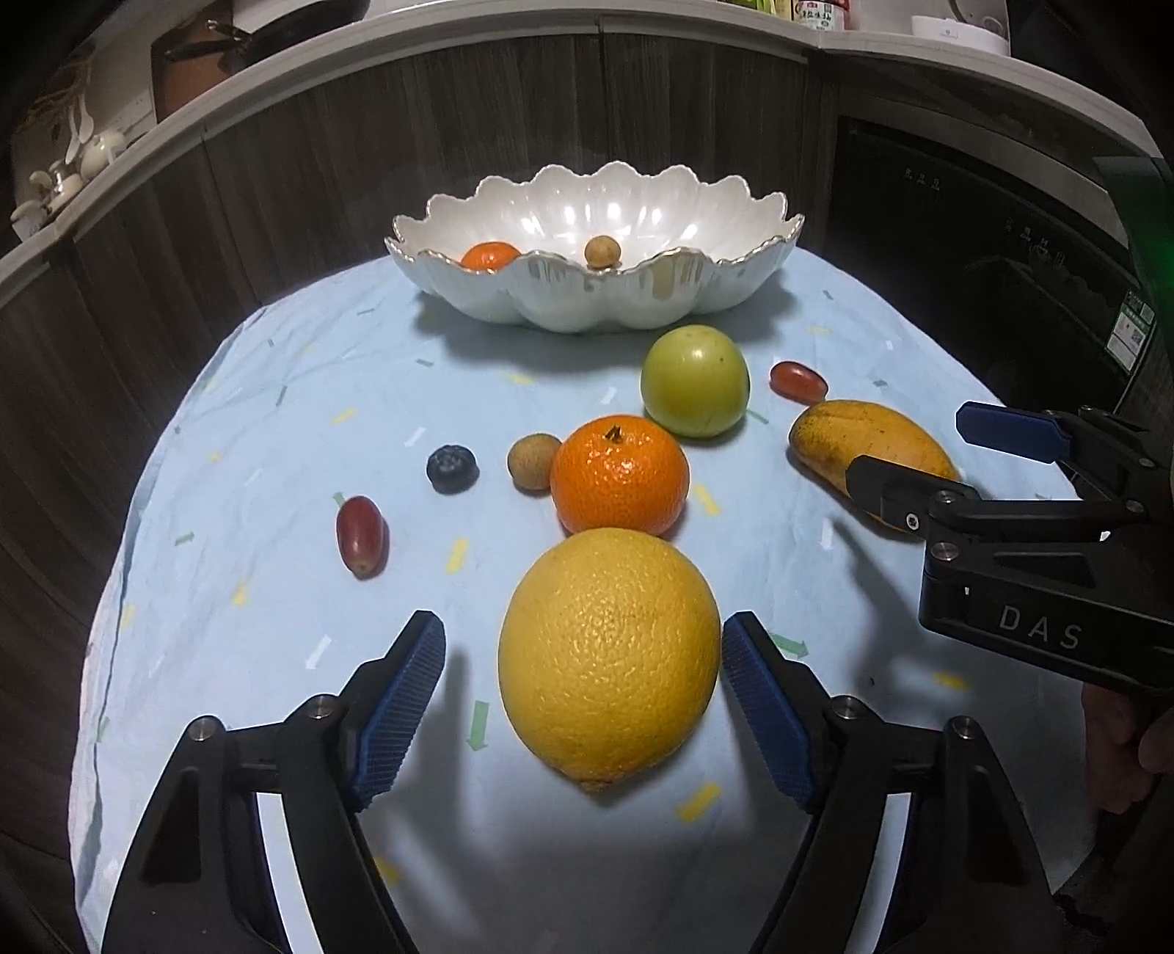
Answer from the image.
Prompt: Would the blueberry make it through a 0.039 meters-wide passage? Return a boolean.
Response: true

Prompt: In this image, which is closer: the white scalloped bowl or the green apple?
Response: the green apple

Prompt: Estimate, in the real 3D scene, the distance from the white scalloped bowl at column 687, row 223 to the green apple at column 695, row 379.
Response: approx. 0.258 meters

